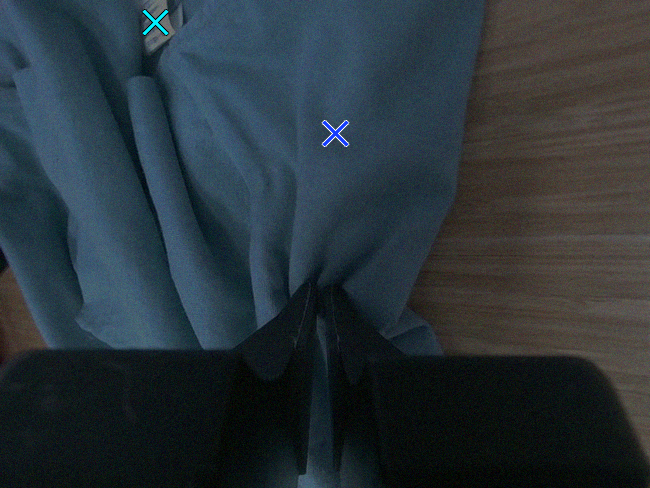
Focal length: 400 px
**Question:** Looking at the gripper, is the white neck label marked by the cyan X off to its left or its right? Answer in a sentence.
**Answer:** In the photo, the white neck label marked by the cyan X is found to the left of the gripper.

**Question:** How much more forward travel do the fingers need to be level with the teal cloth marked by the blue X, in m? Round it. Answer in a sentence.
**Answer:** Depth-wise, along the approach, the teal cloth marked by the blue X lies in front of the fingers by 0.02 m.

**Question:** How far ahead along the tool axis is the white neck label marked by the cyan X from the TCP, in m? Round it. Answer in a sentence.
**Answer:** In the pointing direction, the distance still to close between the jaws and the white neck label marked by the cyan X is 0.08 m.

